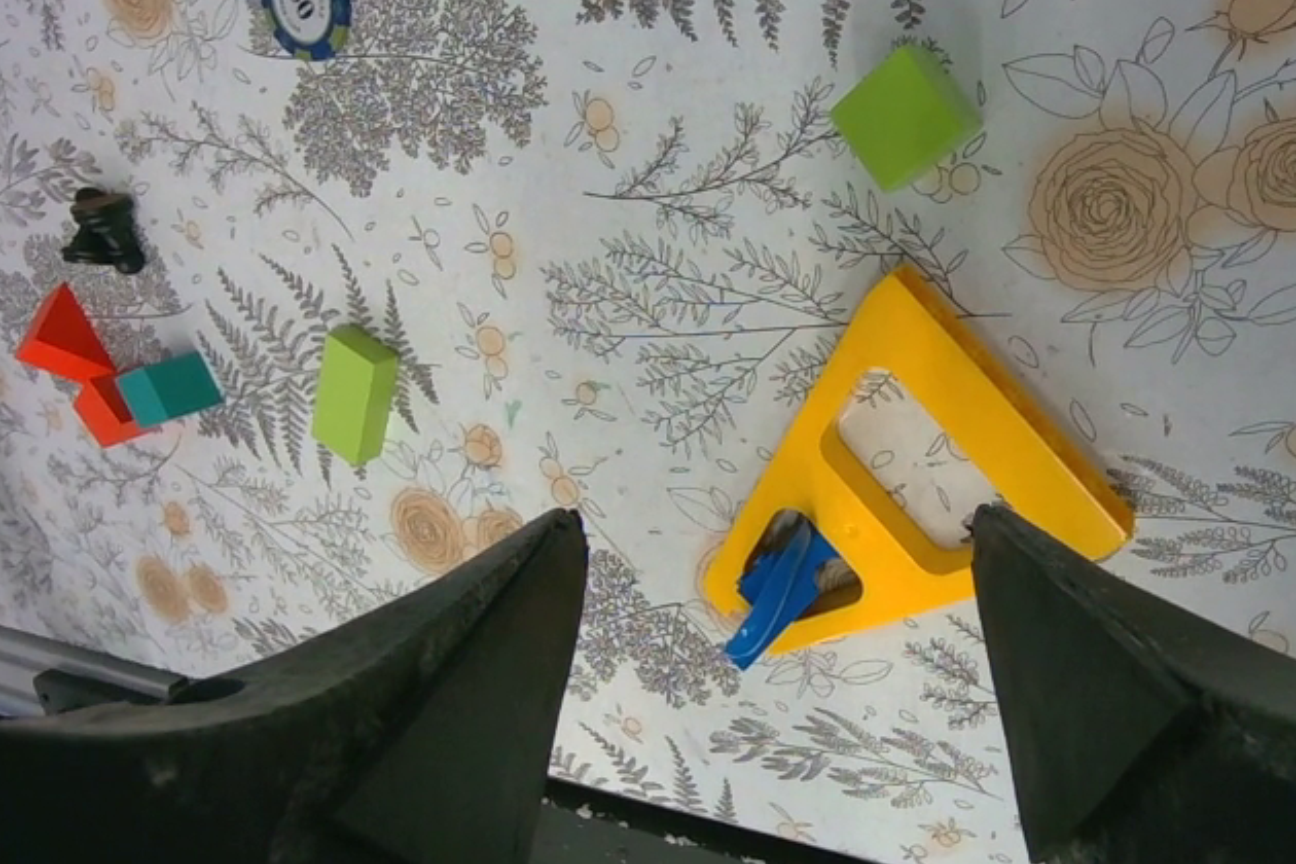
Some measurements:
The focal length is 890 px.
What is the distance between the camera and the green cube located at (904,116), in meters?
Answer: ~0.214 m
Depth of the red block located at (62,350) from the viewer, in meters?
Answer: ~0.407 m
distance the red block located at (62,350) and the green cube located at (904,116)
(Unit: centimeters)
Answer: ~41.3 cm
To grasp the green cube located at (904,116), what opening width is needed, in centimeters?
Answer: ~2.9 cm
